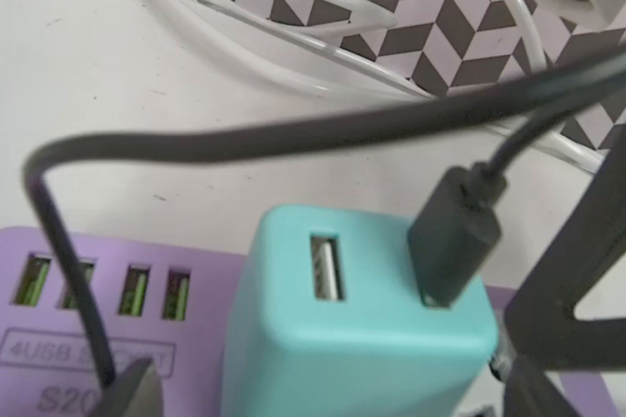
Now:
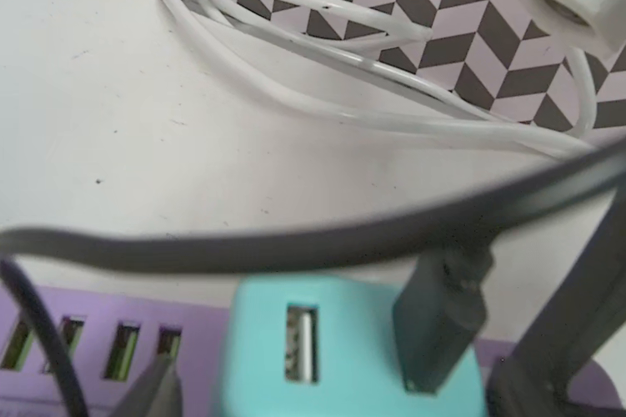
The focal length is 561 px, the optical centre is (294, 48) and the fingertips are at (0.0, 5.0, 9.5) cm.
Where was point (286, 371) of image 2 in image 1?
[314, 290]
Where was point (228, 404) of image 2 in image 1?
[266, 320]
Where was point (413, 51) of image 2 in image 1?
[373, 38]
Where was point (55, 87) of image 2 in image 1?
[29, 52]
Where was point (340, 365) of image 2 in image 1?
[362, 285]
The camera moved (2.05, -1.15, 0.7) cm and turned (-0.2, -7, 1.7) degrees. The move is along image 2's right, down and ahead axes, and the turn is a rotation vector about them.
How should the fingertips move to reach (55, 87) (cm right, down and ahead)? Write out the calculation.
Same point in image 1: (29, 52)
Lens distortion: small
With the camera's turn undone = (29, 52) rotated by (0.2, 7, -1.7) degrees = (109, 56)
Parallax in x = 109 - 55 = 54 px
Pixels from centre = 109 - 294 = -185 px
Depth = (focal length × move right - pixels from centre × move ahead) / parallax = (561 × 2.05 - (-185) × 0.7) / 54 = (1150.05 - (-129.5)) / 54 = 1279.55 / 54 = 23.7 cm
Right of the camera = (x - centre x) × depth / focal length = (55 - 294) × 23.7 / 561 = -10.1 cm
Down from the camera = (y - centre y) × depth / focal length = (87 - 48) × 23.7 / 561 = 1.6 cm
Offset = (right, down, depth) - fingertips = (-10.1, 1.6, 23.7) - (0.0, 5.0, 9.5) = (-10.1, -3.4, 14.2) cm
Between the fingers? no
